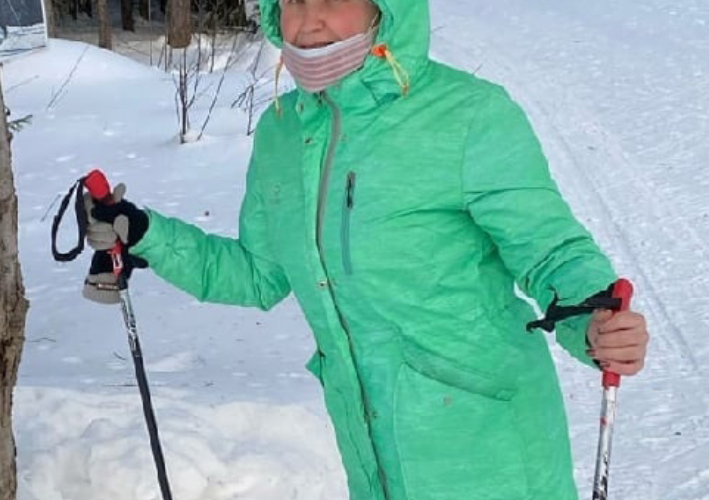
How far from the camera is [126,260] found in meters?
3.11

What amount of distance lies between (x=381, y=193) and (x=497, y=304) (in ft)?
1.07

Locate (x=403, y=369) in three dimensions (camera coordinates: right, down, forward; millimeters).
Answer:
(96, 241, 2637)

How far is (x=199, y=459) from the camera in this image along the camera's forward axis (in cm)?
463

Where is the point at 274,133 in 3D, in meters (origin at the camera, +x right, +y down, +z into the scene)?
(-0.18, -0.25, 2.87)

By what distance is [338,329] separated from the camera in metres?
2.72

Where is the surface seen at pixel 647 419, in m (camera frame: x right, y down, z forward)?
(1.23, 0.72, 5.65)

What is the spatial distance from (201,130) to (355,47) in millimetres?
8590

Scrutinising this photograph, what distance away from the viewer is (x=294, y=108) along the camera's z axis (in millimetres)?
2809

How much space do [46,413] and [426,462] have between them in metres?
2.43

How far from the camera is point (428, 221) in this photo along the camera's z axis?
2604 millimetres

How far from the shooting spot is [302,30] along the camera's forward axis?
2.68 meters

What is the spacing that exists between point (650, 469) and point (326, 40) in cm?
304

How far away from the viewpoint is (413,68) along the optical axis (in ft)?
8.72

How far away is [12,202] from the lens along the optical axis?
371 centimetres

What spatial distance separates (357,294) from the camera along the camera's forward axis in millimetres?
2653

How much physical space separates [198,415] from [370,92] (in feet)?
8.27

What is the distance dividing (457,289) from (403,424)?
0.29 m

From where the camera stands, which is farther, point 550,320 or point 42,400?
point 42,400
